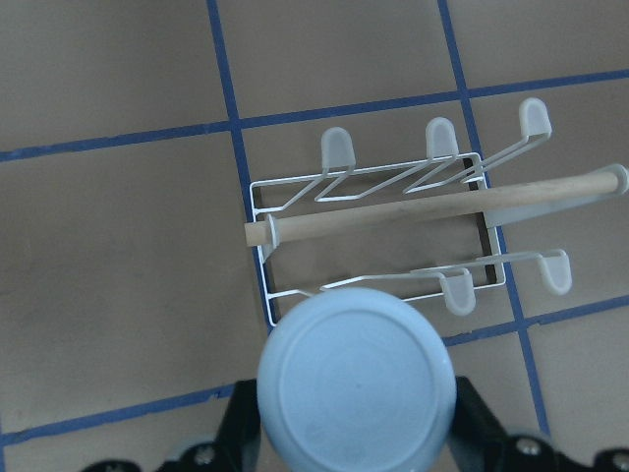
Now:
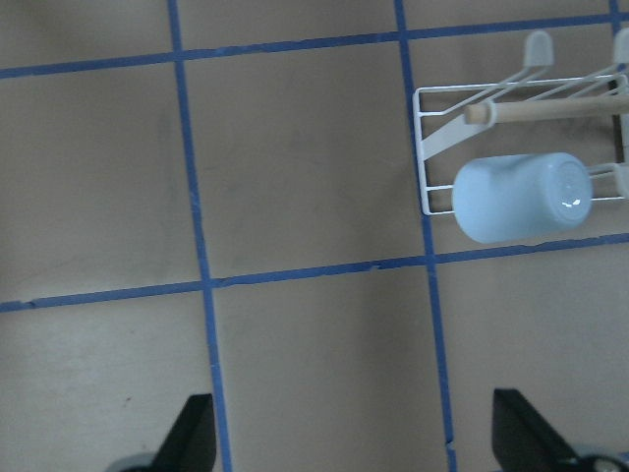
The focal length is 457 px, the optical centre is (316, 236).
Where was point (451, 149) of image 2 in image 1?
[298, 248]
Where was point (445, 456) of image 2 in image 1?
out of view
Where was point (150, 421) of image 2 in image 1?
out of view
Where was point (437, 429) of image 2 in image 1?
out of view
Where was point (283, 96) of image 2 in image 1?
[93, 200]
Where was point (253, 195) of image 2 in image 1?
[56, 320]
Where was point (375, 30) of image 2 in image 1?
[202, 121]
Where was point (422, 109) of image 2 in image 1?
[258, 205]
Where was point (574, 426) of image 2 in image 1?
out of view
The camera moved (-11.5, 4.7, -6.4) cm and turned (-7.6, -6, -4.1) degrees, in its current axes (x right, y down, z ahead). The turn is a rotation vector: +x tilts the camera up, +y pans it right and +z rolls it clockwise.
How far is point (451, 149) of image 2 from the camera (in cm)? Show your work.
Same point in image 1: (298, 248)
Lens distortion: small
With the camera's turn undone = (298, 248) rotated by (7.6, 6, 4.1) degrees = (347, 188)
Disparity in x = 347 - 451 = -104 px
Pixels from centre = 347 - 316 = 31 px
Depth = (focal length * move right - pixels from centre * move ahead) / disparity = (457 * (-11.5) - 31 * (-6.4)) / (-104) = (-5255.5 - (-198.4)) / (-104) = -5057.1 / (-104) = 48.6 cm
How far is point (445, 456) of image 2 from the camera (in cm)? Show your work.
Same point in image 1: out of view, so can't triangulate
Depth by eye ~ 48.6 cm
